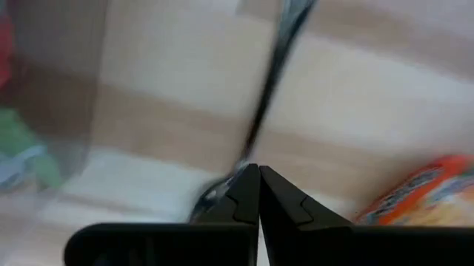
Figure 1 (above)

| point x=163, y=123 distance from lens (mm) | 135 |
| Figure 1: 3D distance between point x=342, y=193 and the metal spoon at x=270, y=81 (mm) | 89 |
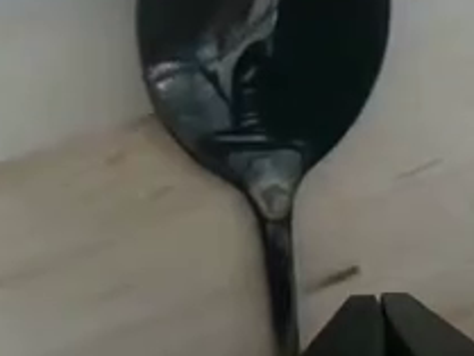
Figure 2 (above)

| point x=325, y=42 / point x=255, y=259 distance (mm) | 39 |
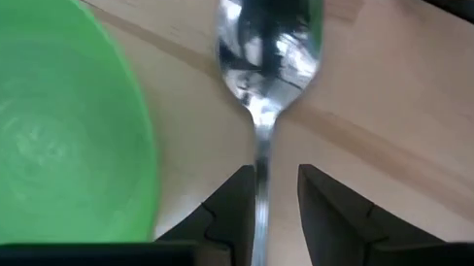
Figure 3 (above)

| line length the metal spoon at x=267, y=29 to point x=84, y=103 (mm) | 76 |
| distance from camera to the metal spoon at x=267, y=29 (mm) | 111 |
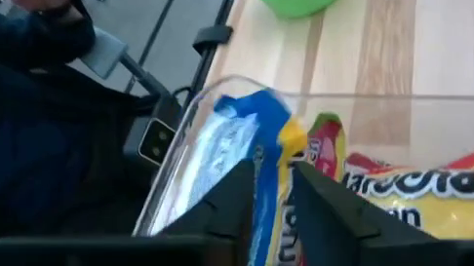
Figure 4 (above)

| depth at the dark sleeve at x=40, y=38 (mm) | 679 |
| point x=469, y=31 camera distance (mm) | 252 |
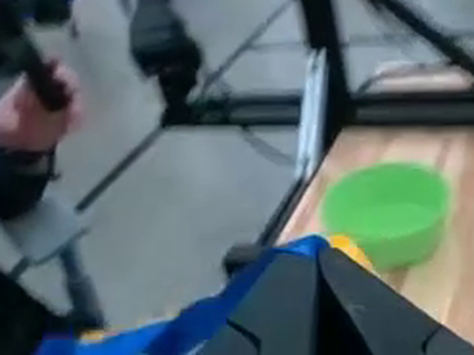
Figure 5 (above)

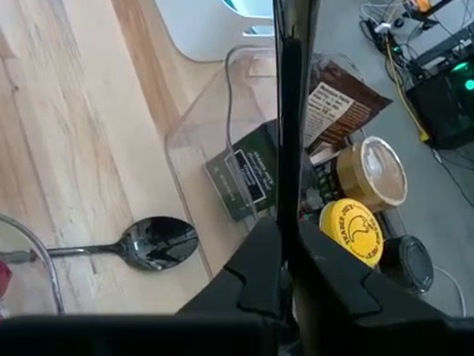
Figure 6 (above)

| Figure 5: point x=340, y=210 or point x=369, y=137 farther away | point x=369, y=137 |
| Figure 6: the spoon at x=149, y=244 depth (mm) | 276 |
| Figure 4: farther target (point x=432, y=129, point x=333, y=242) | point x=432, y=129 |
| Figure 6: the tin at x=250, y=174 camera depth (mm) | 310 |
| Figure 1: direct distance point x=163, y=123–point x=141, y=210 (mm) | 62 |
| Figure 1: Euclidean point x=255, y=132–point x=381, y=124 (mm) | 75 |
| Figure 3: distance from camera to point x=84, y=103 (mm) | 125 |
